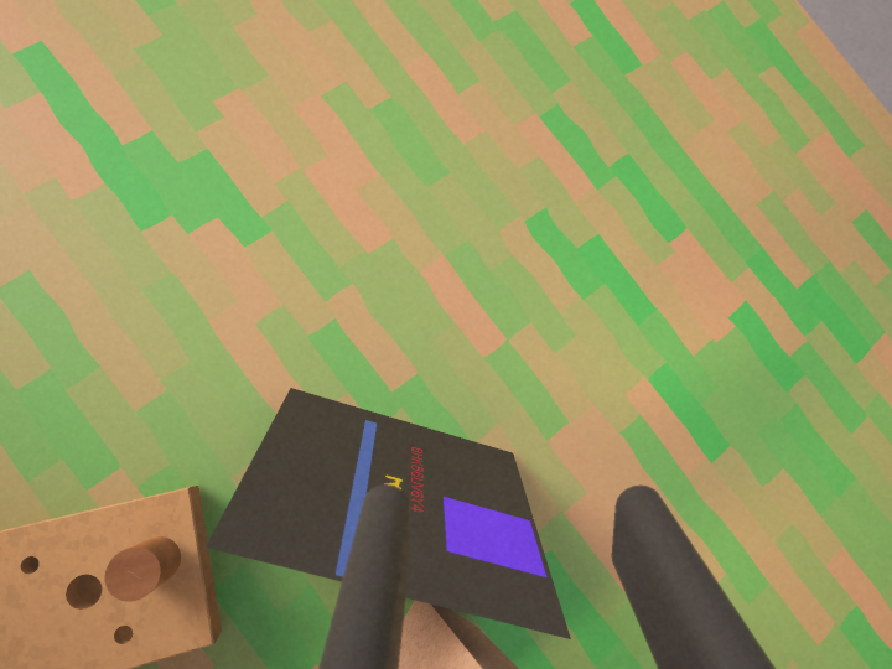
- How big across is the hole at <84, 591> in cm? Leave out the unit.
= 0.9
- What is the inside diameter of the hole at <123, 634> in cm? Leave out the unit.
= 0.5
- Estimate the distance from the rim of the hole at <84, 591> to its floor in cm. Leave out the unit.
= 0.9
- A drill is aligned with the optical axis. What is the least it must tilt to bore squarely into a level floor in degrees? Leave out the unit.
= 17
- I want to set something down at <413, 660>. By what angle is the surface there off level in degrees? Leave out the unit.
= 90
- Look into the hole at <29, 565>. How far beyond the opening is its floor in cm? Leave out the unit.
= 0.7
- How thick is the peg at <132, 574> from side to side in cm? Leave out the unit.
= 1.3
